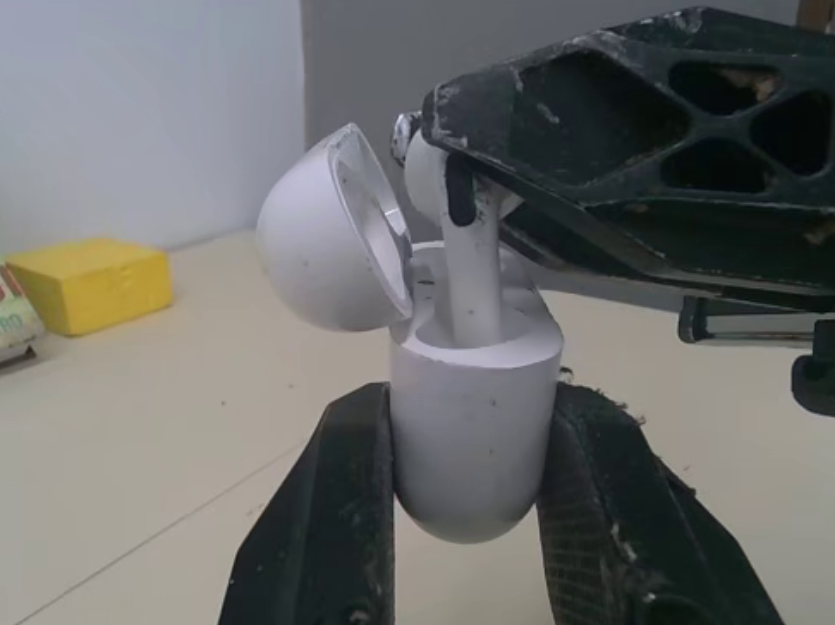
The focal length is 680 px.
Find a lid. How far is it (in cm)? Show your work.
Position in the image: (332, 229)
Endpoints: (298, 162), (374, 329)
Span in the image = sqrt((374 - 298)**2 + (329 - 162)**2) = 183 px
True span ~ 2.1 cm
Depth = focal length * true span / span in the image = 680 * 2.1 / 183 = 7.8 cm
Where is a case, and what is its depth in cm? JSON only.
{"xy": [471, 435], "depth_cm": 7.7}
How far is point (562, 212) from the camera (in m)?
0.07
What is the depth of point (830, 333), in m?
0.10
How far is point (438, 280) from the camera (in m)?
0.08
